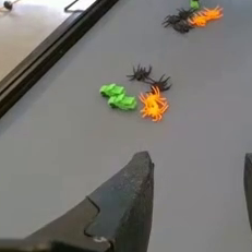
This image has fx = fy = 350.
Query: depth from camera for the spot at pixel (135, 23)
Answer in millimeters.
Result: The spot at pixel (135, 23) sits about 536 mm away.
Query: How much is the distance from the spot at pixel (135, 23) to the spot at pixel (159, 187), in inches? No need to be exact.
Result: Around 12 in, point to point.
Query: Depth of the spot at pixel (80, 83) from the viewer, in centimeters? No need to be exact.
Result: I'd say 47 cm.
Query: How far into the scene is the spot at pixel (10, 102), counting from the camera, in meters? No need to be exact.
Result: About 0.47 m.
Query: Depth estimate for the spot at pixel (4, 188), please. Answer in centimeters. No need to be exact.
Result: It's about 38 cm away.
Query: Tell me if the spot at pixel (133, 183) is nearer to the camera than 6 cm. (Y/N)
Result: N.
